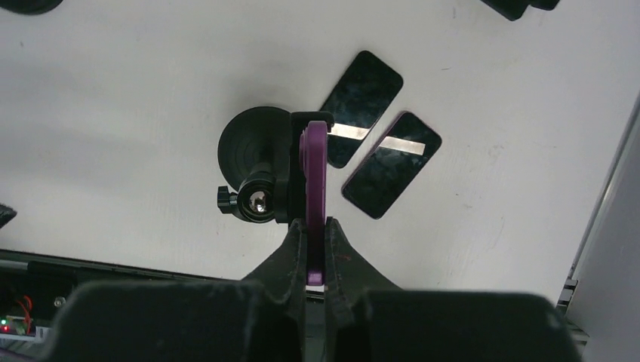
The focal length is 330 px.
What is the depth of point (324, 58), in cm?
41.6
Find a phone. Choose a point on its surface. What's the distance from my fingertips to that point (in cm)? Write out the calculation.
Where the fingertips would meet: at (317, 222), depth ≈ 14.9 cm
Phone: at (405, 148), depth ≈ 44.3 cm
Ahead = object depth - fingertip depth = 44.3 - 14.9 = 29.4 cm
Right of the fingertips ≈ 11.7 cm
Down from the fingertips ≈ -6.5 cm
Distance = sqrt(ahead^2 + right^2 + down^2) = sqrt(29.4^2 + 11.7^2 + (-6.5)^2) = 32.3 cm
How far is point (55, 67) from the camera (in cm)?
39.8
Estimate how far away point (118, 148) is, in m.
0.425
